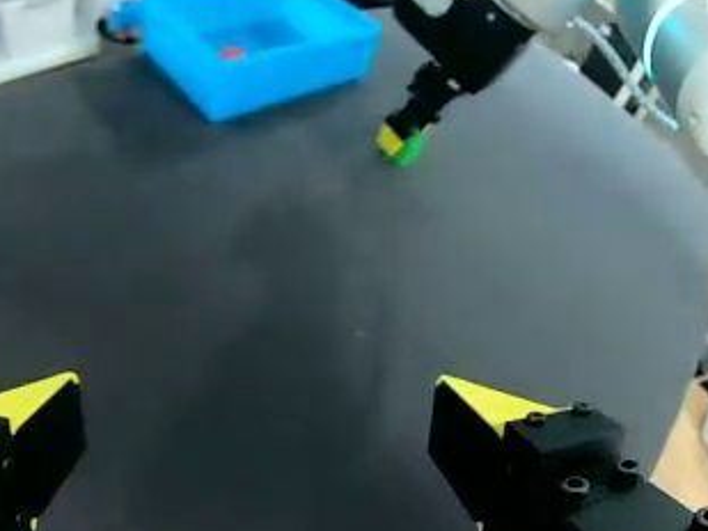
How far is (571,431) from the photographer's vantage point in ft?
0.27

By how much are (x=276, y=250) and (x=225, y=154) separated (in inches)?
4.37

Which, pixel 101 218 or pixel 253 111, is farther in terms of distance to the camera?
pixel 253 111

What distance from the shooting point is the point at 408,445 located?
31.3 cm

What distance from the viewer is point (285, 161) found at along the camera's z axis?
430 millimetres

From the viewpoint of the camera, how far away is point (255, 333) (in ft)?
1.06

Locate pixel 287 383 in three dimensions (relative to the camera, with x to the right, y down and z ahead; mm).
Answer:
(-42, 78, 311)

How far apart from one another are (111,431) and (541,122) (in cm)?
65.0

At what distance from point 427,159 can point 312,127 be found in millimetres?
126

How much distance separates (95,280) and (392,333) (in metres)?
0.22

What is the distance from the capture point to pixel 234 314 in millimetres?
324

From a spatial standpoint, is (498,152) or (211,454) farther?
(498,152)

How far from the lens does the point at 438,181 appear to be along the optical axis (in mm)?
483

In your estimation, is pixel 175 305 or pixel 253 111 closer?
pixel 175 305

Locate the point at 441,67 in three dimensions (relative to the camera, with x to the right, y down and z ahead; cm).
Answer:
(7.9, -16.4, 38.3)

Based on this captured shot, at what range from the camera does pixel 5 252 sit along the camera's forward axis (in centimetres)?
28.1

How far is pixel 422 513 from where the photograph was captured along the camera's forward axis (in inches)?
11.30
